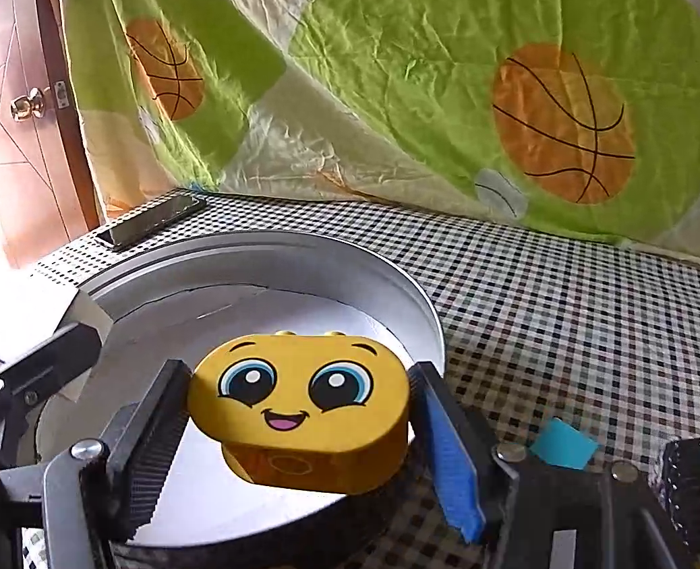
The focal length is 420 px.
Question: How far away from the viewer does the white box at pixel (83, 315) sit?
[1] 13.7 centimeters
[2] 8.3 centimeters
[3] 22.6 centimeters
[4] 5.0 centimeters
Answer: [1]

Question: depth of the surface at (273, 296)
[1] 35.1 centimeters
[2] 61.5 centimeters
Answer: [1]

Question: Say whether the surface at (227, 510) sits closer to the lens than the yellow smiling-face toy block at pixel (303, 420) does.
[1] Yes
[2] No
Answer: [2]

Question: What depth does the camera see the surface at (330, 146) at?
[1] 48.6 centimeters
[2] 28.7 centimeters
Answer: [1]

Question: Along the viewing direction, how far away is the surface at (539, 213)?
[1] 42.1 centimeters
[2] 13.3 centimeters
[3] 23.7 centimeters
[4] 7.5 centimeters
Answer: [1]

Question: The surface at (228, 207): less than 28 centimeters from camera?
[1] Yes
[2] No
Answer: [2]

